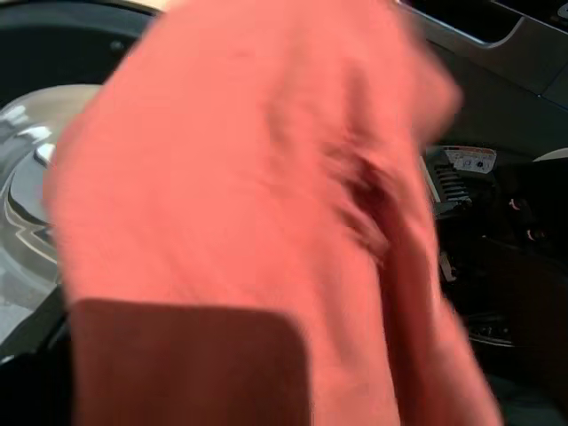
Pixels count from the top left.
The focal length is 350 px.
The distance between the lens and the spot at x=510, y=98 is 27 cm.
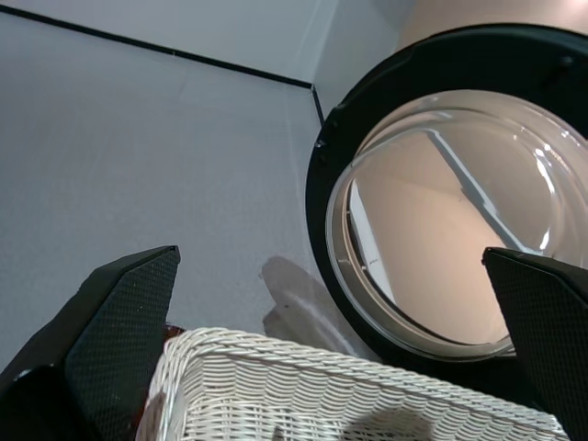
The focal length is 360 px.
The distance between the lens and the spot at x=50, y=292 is 61 cm.
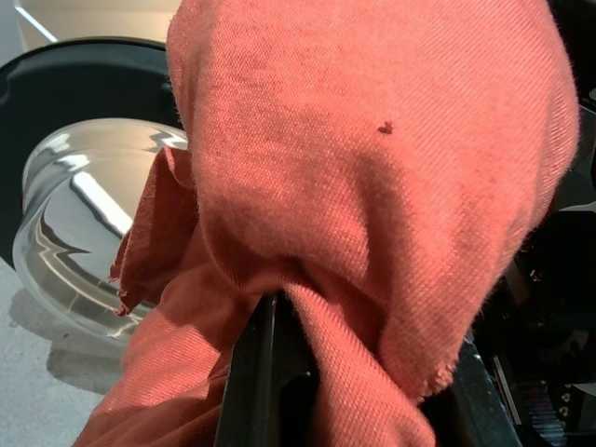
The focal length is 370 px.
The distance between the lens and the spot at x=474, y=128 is 8 cm.
